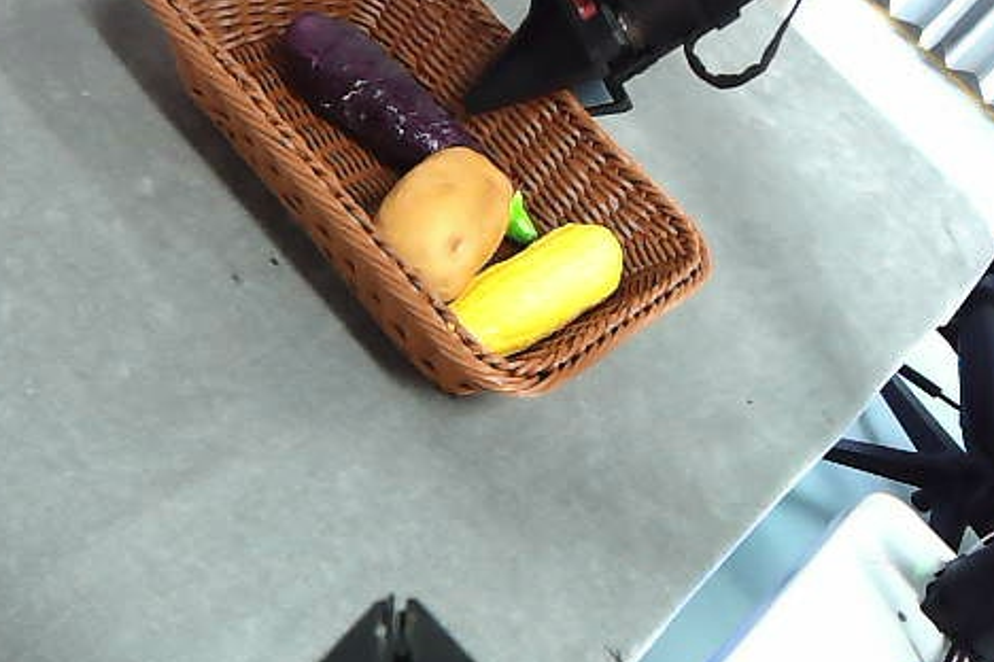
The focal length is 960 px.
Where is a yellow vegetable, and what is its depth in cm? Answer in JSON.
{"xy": [529, 295], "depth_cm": 46.3}
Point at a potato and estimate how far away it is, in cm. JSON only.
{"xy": [444, 217], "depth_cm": 44.8}
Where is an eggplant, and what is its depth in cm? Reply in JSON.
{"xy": [340, 68], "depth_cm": 51.1}
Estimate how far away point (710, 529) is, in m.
0.49
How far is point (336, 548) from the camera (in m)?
0.40
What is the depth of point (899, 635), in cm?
51.1
